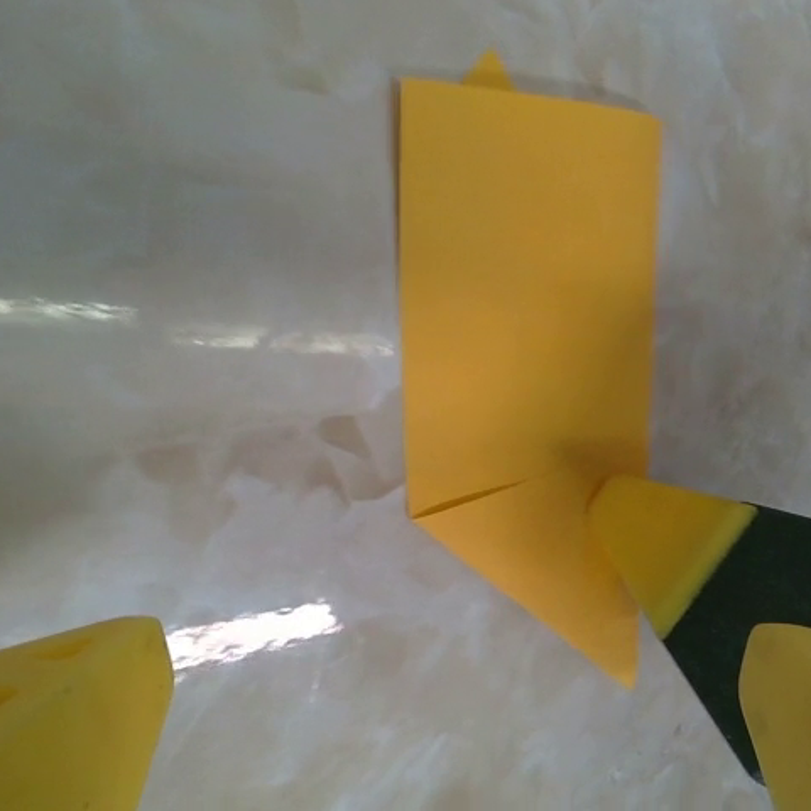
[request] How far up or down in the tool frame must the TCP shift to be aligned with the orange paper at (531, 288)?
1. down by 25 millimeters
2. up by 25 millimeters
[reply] 2.
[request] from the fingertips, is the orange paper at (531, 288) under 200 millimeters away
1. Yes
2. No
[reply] 1.
